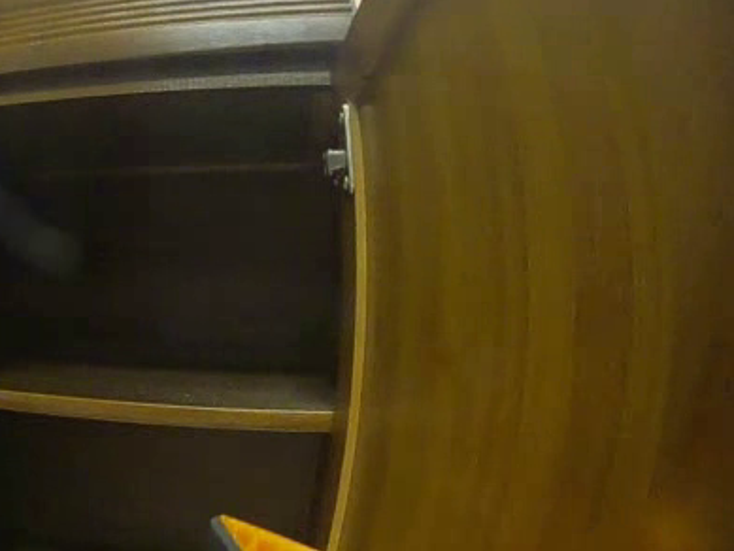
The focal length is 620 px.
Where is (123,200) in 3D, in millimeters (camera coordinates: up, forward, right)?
(99, 650, -277)

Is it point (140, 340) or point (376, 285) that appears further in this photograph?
point (140, 340)

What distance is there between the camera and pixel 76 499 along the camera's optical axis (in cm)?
63.3

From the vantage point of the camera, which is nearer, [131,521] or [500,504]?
[500,504]

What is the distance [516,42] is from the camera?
5.62 inches

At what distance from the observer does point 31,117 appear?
366 mm

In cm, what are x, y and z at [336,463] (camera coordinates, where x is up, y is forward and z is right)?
(-11.4, 32.2, -0.9)

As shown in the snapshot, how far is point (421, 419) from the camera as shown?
8.57 inches

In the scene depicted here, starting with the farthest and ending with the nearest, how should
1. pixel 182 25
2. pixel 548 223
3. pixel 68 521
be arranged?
pixel 68 521 > pixel 182 25 > pixel 548 223

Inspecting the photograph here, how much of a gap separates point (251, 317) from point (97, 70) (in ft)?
1.265

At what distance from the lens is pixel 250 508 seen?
66.5 cm

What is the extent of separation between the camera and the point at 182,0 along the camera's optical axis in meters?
0.338

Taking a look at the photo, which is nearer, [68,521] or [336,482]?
[336,482]

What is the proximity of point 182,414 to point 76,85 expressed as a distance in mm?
240

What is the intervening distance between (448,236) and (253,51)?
0.214 metres

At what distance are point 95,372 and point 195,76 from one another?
26.6cm

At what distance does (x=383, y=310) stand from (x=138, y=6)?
26.2 centimetres

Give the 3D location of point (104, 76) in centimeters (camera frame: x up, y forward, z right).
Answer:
(14.4, 33.5, -15.5)

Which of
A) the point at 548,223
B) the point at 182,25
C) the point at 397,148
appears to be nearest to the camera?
the point at 548,223

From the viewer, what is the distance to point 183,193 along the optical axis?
661 millimetres

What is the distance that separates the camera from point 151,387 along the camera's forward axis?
0.376 m

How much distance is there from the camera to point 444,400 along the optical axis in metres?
0.199

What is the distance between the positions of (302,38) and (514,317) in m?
0.261
